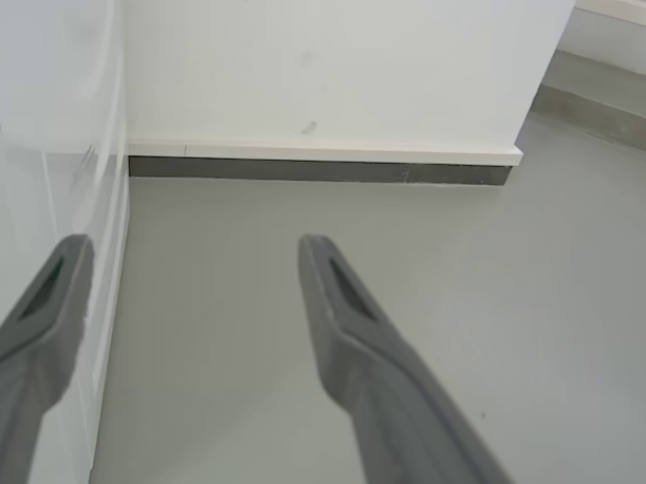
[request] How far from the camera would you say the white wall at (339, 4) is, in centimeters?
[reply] 77.0 centimeters
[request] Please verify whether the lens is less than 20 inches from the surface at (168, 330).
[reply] no
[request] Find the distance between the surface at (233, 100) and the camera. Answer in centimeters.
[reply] 83.2 centimeters
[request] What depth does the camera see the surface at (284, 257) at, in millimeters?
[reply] 802 millimeters
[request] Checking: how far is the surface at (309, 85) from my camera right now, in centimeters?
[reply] 84.0 centimeters
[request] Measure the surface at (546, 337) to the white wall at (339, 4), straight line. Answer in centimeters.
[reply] 53.7 centimeters
